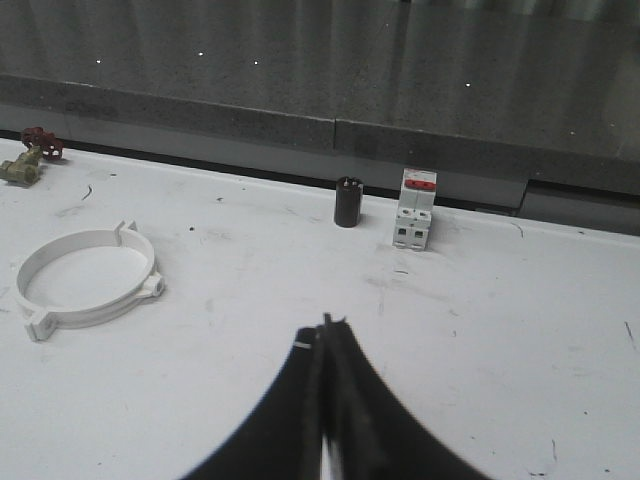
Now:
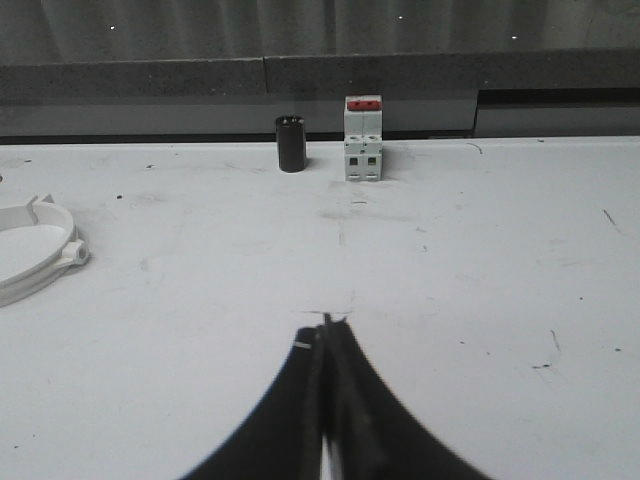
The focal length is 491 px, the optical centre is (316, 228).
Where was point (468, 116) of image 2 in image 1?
[516, 196]
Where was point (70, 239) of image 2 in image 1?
[150, 272]
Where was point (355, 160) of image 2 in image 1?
[404, 231]
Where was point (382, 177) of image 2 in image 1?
[426, 248]
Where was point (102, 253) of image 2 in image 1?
[174, 287]
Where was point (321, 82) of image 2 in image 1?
[384, 148]
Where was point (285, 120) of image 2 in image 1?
[346, 182]
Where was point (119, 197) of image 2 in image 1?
[191, 229]
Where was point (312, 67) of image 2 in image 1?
[378, 134]
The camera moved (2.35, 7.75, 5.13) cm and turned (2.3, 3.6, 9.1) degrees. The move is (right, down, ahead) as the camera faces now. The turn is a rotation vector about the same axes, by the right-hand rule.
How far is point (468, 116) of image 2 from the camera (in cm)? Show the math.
Same point in image 1: (516, 196)
Lens distortion: small
Without the rotation = (516, 196) rotated by (-2.3, -3.6, -9.1) degrees = (475, 188)
Disparity in y = 188 - 116 = 72 px
Pixels from centre = 188 - 228 = -40 px
Depth = (focal length * move down - pixels from centre * move ahead) / disparity = (491 * 7.75 - (-40) * 5.13) / 72 = (3805.25 - (-205.2)) / 72 = 4010.45 / 72 = 55.7 cm
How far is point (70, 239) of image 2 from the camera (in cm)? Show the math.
Same point in image 1: (150, 272)
Lens distortion: small
Without the rotation = (150, 272) rotated by (-2.3, -3.6, -9.1) degrees = (125, 322)
Disparity in y = 322 - 239 = 83 px
Pixels from centre = 322 - 228 = 94 px
Depth = (focal length * move down - pixels from centre * move ahead) / disparity = (491 * 7.75 - 94 * 5.13) / 83 = (3805.25 - 482.22) / 83 = 3323.03 / 83 = 40.0 cm
